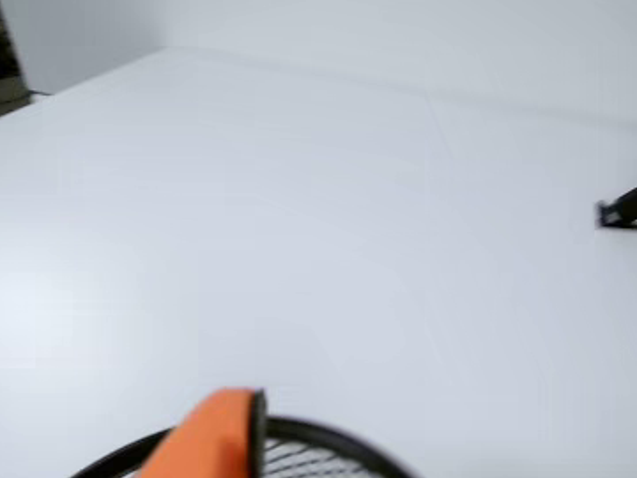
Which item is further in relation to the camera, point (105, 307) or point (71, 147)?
point (71, 147)

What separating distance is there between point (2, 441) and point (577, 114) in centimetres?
41.6

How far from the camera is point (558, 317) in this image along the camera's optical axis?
30.9 cm

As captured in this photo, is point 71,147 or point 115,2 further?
point 115,2

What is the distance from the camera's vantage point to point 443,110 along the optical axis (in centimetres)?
52.5

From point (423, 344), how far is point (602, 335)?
90 mm

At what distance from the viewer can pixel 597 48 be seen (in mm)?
420

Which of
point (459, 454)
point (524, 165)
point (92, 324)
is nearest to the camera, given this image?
point (459, 454)

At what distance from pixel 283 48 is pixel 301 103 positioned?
2.01 inches

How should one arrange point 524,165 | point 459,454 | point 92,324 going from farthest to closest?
1. point 524,165
2. point 92,324
3. point 459,454

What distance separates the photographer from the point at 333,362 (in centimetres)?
28.7

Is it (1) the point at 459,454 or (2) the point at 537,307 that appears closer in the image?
(1) the point at 459,454

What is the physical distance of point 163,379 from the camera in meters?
0.28

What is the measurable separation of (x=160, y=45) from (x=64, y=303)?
37.3 cm

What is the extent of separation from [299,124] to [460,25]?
0.490ft

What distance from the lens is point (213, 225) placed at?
1.274ft

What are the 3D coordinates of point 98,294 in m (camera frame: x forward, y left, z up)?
(0.334, 0.121, -0.031)

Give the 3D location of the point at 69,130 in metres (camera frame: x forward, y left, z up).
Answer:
(0.517, 0.209, 0.092)

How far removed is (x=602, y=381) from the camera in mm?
273

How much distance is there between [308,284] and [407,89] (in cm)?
24.0

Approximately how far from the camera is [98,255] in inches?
14.35

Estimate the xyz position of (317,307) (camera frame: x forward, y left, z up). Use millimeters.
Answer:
(321, 0, -37)

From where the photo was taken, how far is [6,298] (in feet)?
1.09
